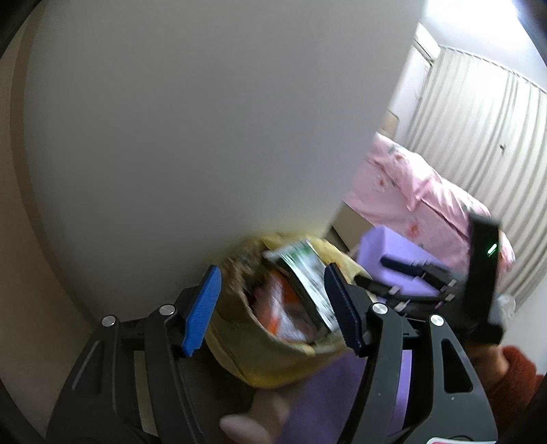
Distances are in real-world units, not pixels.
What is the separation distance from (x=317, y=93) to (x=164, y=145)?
18.0cm

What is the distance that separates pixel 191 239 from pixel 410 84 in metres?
3.246

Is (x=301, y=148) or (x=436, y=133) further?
(x=436, y=133)

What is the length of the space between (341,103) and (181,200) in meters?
0.233

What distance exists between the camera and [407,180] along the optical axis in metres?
0.764

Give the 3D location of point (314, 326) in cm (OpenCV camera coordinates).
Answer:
(5.6, 13.8, 24.0)

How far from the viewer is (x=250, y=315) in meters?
0.222

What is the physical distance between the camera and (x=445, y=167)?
1.920 m

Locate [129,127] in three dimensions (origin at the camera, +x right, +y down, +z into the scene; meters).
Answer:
(-0.146, -0.095, 0.166)

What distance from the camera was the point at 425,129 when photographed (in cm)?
212.9

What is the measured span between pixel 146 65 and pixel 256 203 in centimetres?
22.2

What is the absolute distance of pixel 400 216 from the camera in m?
0.874

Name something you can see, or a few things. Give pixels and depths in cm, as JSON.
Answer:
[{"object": "carton", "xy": [307, 276], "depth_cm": 27.7}, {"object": "bin", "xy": [259, 355], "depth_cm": 20.4}]

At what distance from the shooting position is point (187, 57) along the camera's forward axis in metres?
0.142

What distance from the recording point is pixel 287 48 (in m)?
0.162

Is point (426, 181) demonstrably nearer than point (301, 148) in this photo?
No

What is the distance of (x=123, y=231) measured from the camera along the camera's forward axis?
243 millimetres

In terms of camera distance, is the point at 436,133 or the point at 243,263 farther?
the point at 436,133
